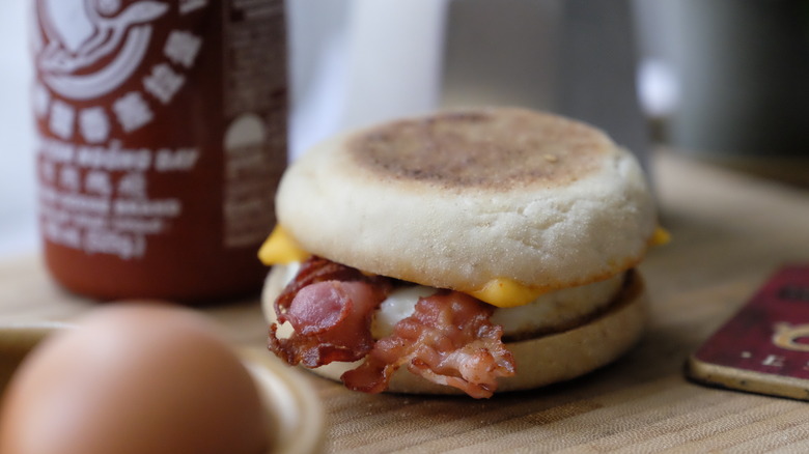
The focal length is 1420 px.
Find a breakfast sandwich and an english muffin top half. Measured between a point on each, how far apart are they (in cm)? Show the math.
Breakfast sandwich: pixel (458, 254), depth ≈ 32.8 cm
English muffin top half: pixel (472, 201), depth ≈ 33.5 cm
Gap across the image ≈ 1.3 cm
Depth gap = 33.5 - 32.8 = 0.7 cm
Distance = sqrt(gap across the image^2 + depth gap^2) = sqrt(1.3^2 + 0.7^2) = 1.5 cm
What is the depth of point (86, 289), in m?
0.41
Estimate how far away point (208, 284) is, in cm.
40.4
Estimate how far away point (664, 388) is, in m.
0.36
